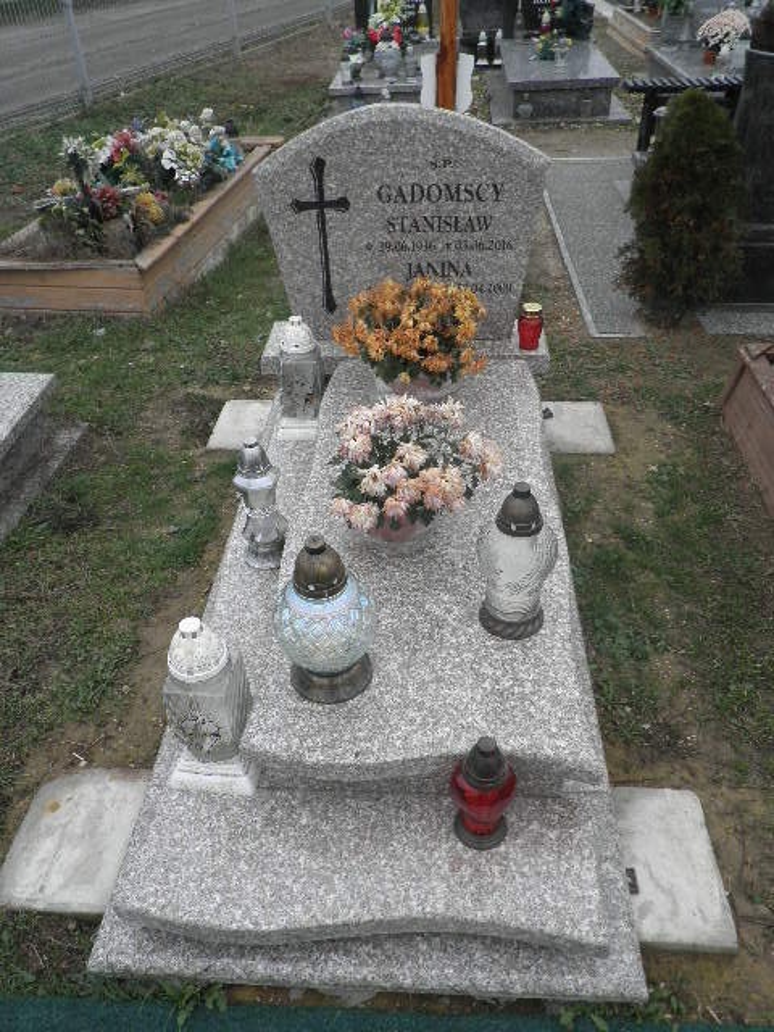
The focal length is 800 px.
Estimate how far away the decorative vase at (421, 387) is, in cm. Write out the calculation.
Endpoints: (374, 380), (457, 386)
Real span ≈ 24.1 cm
Span in the image = √((457 - 374)² + (386 - 380)²) = 83 px
Depth = focal length × real span / span in the image = 800 × 24.1 / 83 = 232.3 cm
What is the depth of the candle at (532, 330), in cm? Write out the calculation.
Endpoints: (530, 301), (530, 352)
Real span ≈ 15.9 cm
Span in the image = 352 - 301 = 51 px
Depth = focal length × real span / span in the image = 800 × 15.9 / 51 = 249.4 cm
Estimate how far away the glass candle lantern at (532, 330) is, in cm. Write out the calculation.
Endpoints: (530, 301), (530, 352)
Real span ≈ 15.8 cm
Span in the image = 352 - 301 = 51 px
Depth = focal length × real span / span in the image = 800 × 15.8 / 51 = 247.8 cm
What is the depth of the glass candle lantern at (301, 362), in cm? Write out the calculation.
Endpoints: (300, 316), (300, 422)
Real span ≈ 30.2 cm
Span in the image = 422 - 316 = 106 px
Depth = focal length × real span / span in the image = 800 × 30.2 / 106 = 227.9 cm
